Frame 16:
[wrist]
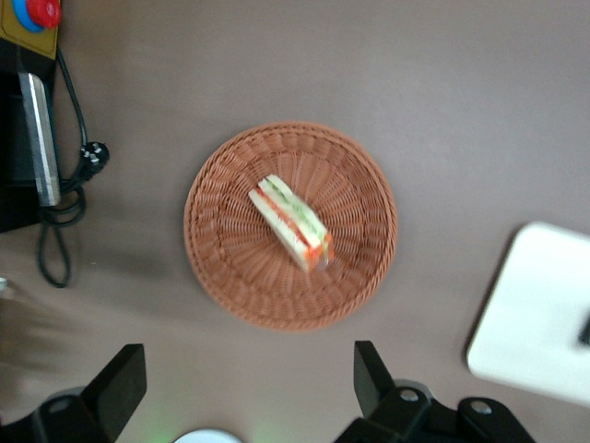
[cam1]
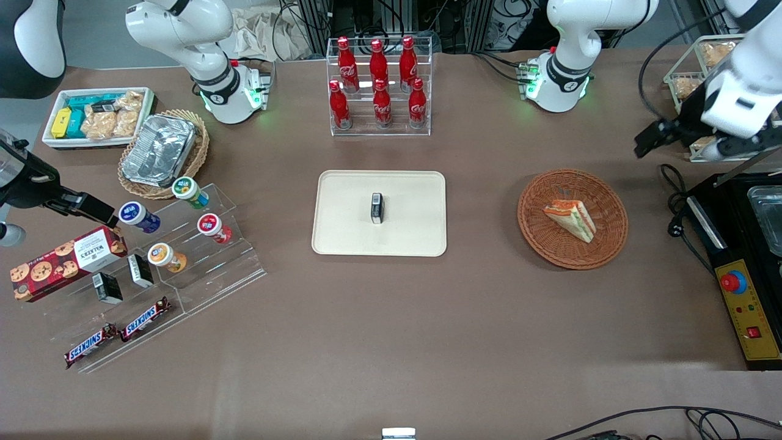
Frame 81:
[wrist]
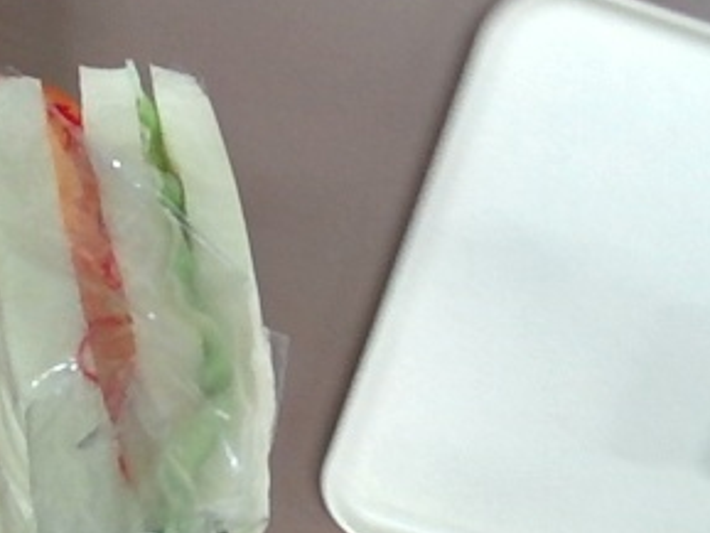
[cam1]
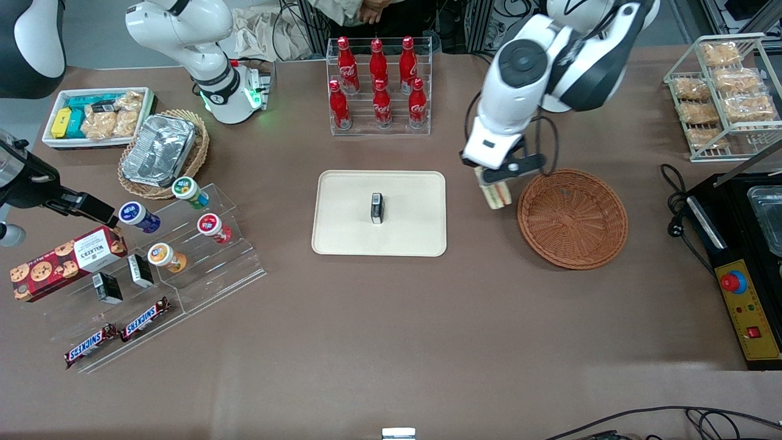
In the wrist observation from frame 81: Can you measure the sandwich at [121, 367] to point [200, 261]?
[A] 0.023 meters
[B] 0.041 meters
[A] 0.023 meters
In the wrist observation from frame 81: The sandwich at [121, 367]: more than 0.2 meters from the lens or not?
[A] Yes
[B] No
[B] No
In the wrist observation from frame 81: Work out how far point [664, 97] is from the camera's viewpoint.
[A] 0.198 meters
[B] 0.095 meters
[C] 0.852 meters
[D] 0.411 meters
[D] 0.411 meters
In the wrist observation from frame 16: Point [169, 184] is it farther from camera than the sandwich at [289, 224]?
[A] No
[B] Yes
[B] Yes
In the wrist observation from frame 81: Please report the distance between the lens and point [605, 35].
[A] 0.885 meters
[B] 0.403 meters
[B] 0.403 meters
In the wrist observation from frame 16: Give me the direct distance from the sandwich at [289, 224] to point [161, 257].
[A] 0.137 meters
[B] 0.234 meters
[B] 0.234 meters
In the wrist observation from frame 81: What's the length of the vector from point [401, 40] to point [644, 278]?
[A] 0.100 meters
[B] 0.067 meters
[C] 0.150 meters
[C] 0.150 meters
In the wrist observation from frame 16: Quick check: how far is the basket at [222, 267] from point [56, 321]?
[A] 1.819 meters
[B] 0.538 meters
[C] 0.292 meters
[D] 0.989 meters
[C] 0.292 meters
